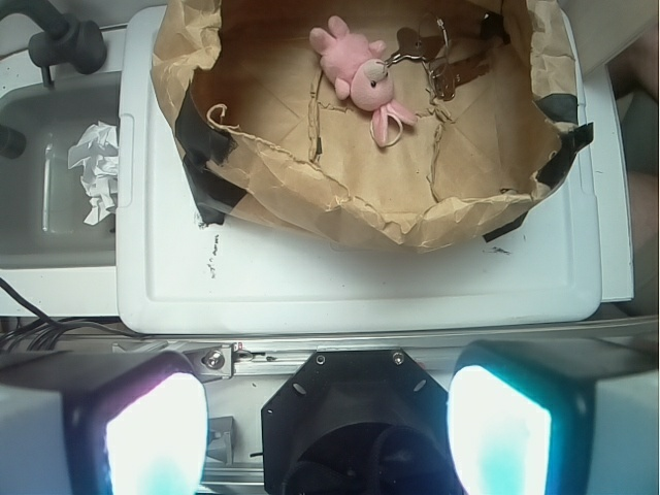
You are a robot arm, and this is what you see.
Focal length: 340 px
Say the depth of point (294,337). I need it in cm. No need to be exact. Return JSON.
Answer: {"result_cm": 28}
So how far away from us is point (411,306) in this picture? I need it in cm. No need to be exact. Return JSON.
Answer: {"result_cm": 28}
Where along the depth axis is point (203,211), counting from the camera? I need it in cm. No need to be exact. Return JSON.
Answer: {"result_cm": 29}
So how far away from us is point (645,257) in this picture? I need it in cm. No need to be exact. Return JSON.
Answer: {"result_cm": 28}
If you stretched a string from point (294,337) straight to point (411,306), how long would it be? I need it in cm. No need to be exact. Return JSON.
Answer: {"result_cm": 10}
